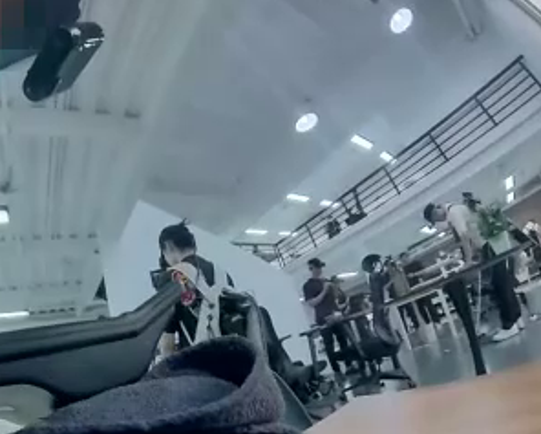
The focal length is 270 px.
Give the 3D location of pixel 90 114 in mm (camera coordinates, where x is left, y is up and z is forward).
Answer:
(1262, 846, 1777)

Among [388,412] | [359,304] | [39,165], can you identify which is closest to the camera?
[388,412]

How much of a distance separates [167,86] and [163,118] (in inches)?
10.14

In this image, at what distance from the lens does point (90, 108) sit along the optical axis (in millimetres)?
1780

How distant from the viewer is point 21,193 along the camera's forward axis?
194.4 centimetres

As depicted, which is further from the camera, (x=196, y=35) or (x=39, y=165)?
(x=39, y=165)

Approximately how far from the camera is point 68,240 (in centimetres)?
286.9

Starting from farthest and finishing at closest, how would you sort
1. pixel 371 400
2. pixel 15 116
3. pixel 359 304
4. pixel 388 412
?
pixel 359 304, pixel 15 116, pixel 371 400, pixel 388 412

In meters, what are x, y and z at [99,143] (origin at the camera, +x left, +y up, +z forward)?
(1.381, 0.696, 2.065)

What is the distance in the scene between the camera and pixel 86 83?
5.282 feet

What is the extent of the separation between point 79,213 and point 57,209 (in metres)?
0.26

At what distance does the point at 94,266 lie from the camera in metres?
3.46

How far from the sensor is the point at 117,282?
115.06 inches

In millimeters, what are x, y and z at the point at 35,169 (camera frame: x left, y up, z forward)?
(1967, 542, 1865)

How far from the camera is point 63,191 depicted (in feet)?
7.33

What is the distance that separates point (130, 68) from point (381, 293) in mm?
2600

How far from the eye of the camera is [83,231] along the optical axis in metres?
2.88

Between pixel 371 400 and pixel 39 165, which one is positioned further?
pixel 39 165

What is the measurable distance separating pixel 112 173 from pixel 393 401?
2.70 m

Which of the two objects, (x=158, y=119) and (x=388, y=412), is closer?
(x=388, y=412)

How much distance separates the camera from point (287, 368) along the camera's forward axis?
1762mm

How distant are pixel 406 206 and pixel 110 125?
18.747ft

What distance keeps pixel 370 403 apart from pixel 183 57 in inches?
75.93
